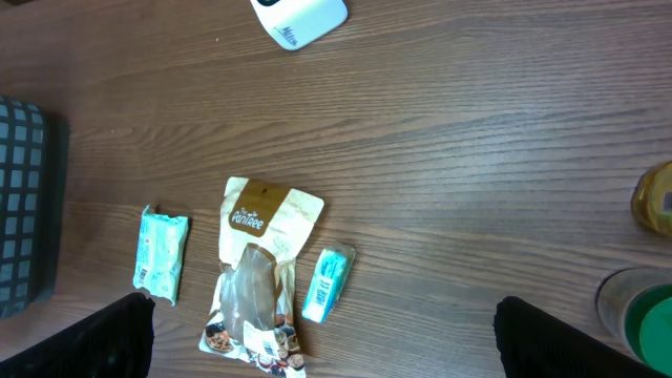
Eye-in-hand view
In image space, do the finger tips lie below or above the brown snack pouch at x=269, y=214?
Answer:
below
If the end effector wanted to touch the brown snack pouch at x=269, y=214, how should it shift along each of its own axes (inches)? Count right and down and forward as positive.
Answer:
[-2.8, 4.4, 10.1]
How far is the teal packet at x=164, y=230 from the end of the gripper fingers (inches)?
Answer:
17.0
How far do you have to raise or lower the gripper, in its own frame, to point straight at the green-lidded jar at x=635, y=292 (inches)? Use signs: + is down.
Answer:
3.9
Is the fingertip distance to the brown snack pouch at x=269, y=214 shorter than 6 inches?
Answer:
no
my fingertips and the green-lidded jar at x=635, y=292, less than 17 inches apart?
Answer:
yes
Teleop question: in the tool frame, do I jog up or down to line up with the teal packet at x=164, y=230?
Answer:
down
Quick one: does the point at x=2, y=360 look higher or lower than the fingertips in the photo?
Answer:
lower
